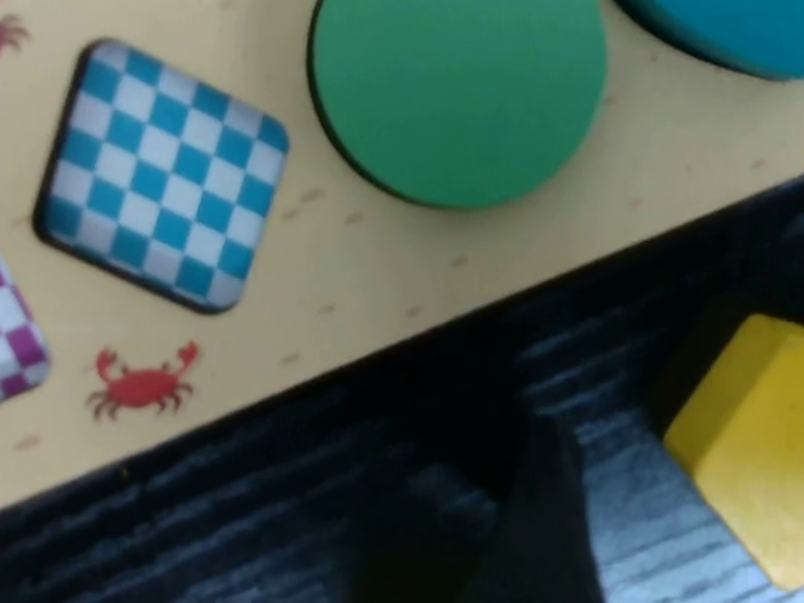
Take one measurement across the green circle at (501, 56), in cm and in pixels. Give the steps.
True span ≈ 3.3 cm
Endpoints: (311, 56), (605, 56)
Apparent span = 605 - 311 = 294 px
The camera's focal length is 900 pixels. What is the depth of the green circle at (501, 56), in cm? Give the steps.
Distance = focal length · true span / apparent span = 900 · 3.3 / 294 = 10.1 cm
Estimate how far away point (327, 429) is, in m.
0.120
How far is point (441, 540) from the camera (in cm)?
12.5
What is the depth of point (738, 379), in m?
0.116
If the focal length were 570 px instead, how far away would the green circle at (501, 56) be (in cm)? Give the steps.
Distance = focal length · true span / apparent span = 570 · 3.3 / 294 = 6.4 cm
